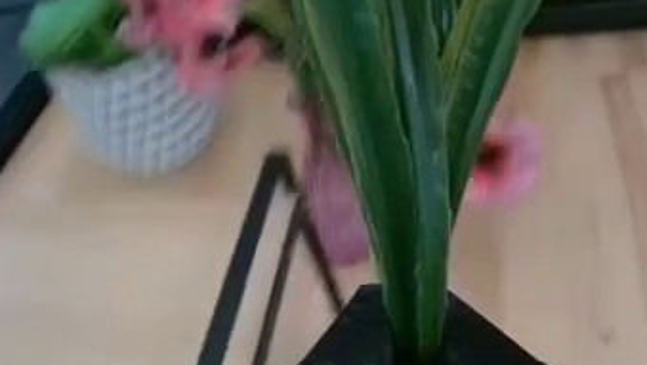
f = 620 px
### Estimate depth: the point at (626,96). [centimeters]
55.5 centimeters

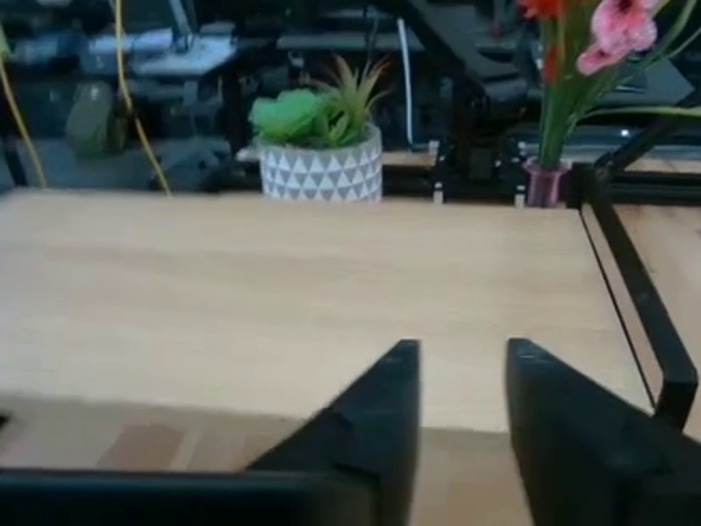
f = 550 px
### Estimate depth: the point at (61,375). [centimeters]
23.8 centimeters

